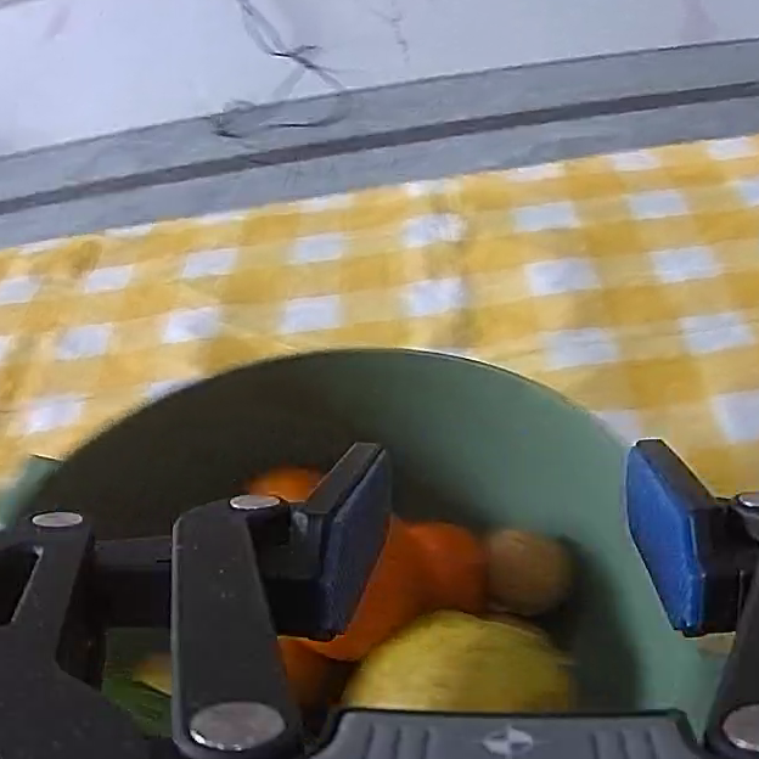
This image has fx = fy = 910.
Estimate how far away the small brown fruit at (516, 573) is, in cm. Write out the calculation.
True span ≈ 2.7 cm
Edge pixels: (485, 573), (574, 573)
Apparent span = 574 - 485 = 89 px
Distance = focal length × true span / apparent span = 910 × 2.7 / 89 = 27.6 cm
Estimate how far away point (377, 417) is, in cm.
29.2
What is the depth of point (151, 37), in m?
1.571
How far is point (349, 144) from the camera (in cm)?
152.0
